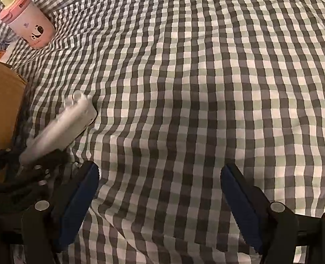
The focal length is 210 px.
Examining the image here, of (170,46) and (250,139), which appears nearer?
(250,139)

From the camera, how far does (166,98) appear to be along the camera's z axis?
226 millimetres

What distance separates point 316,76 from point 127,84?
0.750 ft

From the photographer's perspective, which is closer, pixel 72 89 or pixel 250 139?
pixel 250 139

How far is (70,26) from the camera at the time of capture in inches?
15.05

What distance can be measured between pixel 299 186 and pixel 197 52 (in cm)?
18.7

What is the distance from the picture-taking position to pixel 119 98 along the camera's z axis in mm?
250

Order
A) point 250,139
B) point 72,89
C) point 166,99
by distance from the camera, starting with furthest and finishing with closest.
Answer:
point 72,89 > point 166,99 > point 250,139

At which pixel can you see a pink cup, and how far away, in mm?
(28, 25), 345 mm

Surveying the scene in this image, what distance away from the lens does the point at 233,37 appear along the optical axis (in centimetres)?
22.6

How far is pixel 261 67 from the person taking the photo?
0.20 meters

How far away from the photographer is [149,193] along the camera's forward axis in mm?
192

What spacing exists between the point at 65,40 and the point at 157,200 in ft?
1.15

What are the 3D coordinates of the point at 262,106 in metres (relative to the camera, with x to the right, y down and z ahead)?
(0.099, -0.024, 0.187)

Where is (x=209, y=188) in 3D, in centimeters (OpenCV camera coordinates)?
(4.2, 5.1, 17.9)

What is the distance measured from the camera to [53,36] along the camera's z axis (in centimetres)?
41.1

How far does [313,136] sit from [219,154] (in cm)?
9.6

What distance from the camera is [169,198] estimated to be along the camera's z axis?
0.606ft
